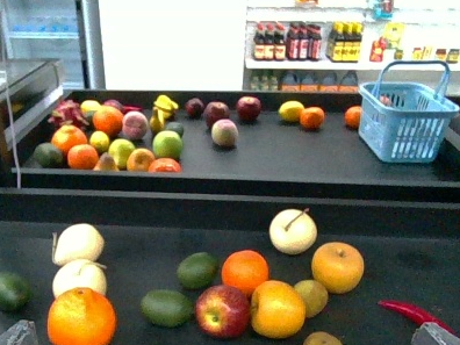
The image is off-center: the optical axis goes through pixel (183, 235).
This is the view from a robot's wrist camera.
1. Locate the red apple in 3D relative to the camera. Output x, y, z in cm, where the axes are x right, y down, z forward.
(5.4, 10.6, 66.9)
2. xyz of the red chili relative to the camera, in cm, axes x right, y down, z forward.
(36.1, 12.2, 72.6)
